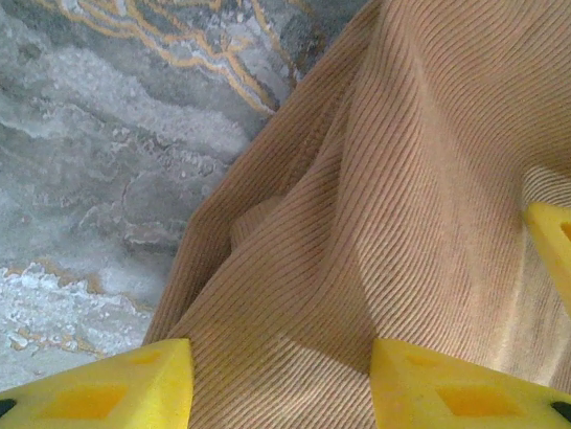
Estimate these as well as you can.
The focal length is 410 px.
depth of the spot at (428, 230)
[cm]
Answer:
9.2 cm
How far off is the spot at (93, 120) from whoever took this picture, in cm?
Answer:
10.9 cm
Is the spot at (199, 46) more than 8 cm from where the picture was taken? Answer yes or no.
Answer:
Yes
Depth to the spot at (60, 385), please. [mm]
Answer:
68 mm
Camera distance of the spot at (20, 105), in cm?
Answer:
10.2 cm
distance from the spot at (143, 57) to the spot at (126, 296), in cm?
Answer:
6.9 cm
